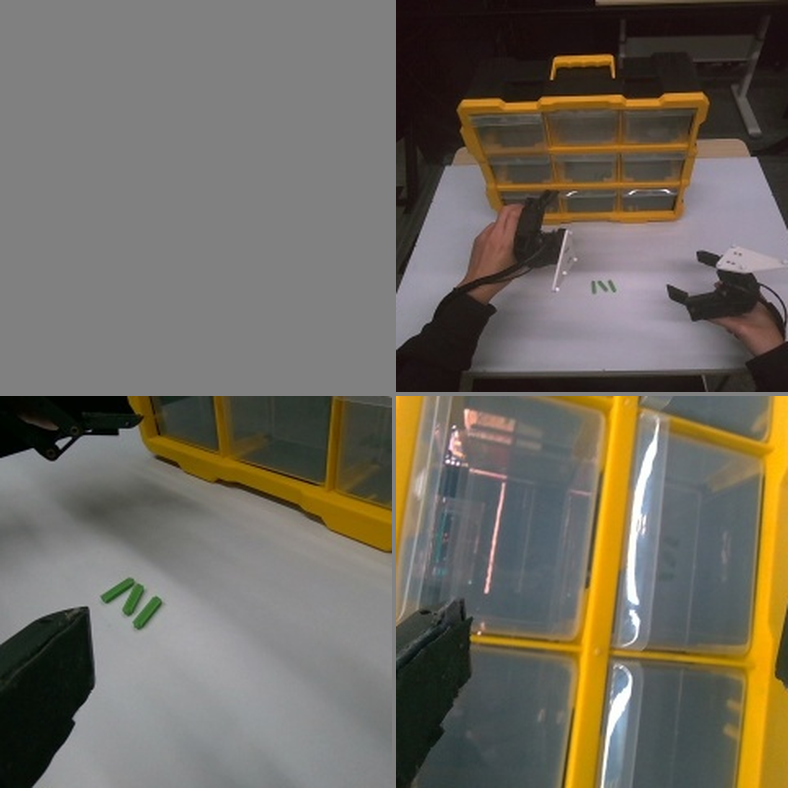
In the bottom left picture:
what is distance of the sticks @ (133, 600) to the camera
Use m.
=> roughly 0.243 meters
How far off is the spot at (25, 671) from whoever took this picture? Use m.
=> roughly 0.067 meters
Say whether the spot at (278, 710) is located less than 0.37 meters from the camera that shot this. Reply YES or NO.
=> YES
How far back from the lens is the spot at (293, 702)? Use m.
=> roughly 0.168 meters
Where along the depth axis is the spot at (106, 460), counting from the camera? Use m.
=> roughly 0.468 meters
